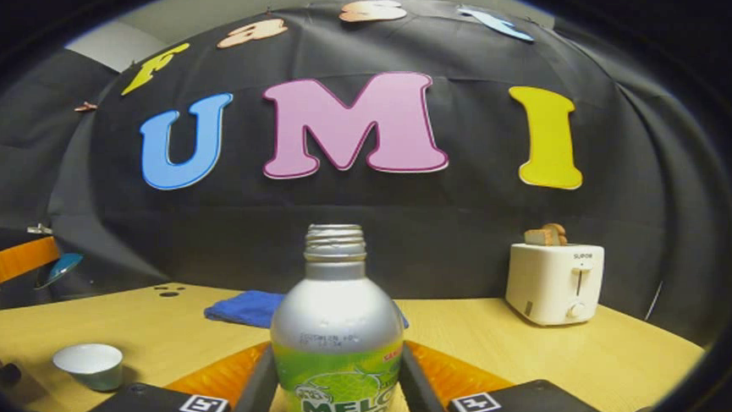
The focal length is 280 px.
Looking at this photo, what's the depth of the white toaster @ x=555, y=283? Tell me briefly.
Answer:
Close to 0.338 m.
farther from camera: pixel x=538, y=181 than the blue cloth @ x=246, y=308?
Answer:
Yes
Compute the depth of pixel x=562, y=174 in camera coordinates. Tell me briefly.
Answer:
Looks like 0.505 m.
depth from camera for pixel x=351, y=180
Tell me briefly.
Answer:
Around 0.566 m.
